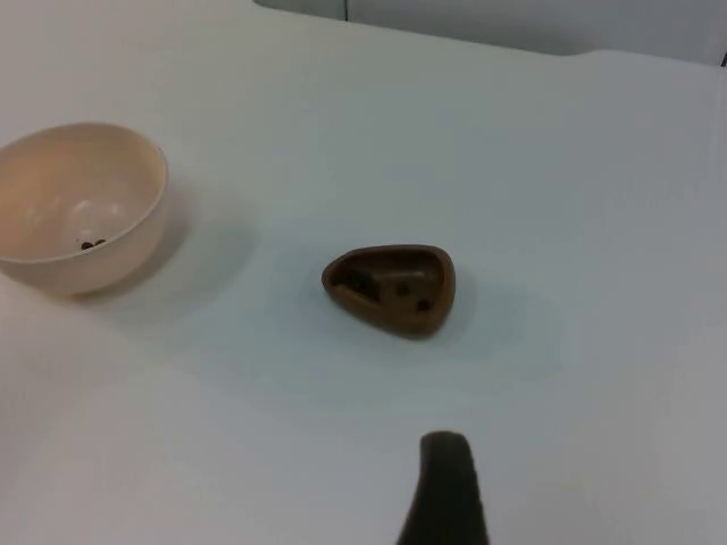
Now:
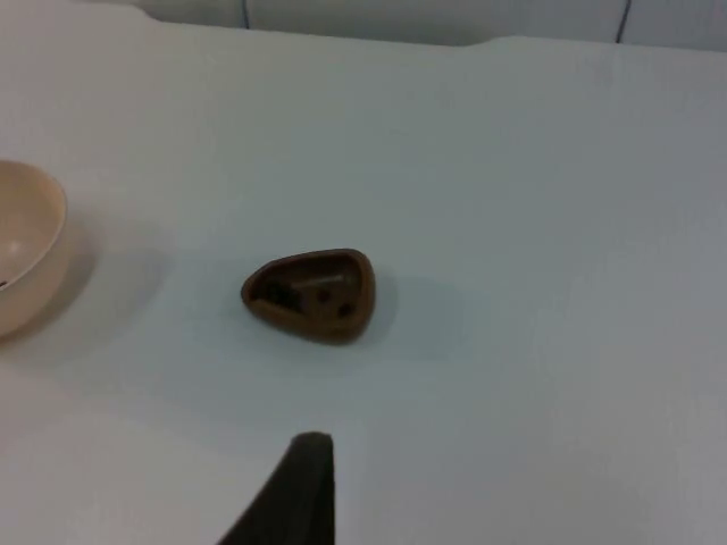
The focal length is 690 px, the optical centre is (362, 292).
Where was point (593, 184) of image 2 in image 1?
[687, 207]
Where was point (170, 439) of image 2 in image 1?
[243, 410]
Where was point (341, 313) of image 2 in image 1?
[419, 308]
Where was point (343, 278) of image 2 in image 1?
[424, 274]
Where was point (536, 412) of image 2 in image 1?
[608, 430]
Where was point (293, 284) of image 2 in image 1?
[374, 274]
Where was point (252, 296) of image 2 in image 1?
[334, 282]
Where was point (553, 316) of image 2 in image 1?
[634, 336]
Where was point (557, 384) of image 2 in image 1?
[632, 404]
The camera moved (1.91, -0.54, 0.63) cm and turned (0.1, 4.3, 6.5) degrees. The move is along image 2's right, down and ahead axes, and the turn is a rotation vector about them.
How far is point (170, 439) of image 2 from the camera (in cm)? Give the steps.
In image 1: (243, 410)
Lens distortion: small
Without the rotation = (243, 410) rotated by (-0.1, -4.3, -6.5) degrees = (203, 429)
Parallax in x = 203 - 170 = 33 px
Pixels from centre = 203 - 362 = -159 px
Depth = (focal length * move right - pixels from centre * move ahead) / parallax = (690 * 1.91 - (-159) * 0.63) / 33 = (1317.9 - (-100.17)) / 33 = 1418.07 / 33 = 43.0 cm
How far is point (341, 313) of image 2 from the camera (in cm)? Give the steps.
In image 1: (419, 308)
Lens distortion: small
Without the rotation = (419, 308) rotated by (-0.1, -4.3, -6.5) degrees = (369, 306)
Parallax in x = 369 - 341 = 28 px
Pixels from centre = 369 - 362 = 7 px
Depth = (focal length * move right - pixels from centre * move ahead) / parallax = (690 * 1.91 - 7 * 0.63) / 28 = (1317.9 - 4.41) / 28 = 1313.49 / 28 = 46.9 cm
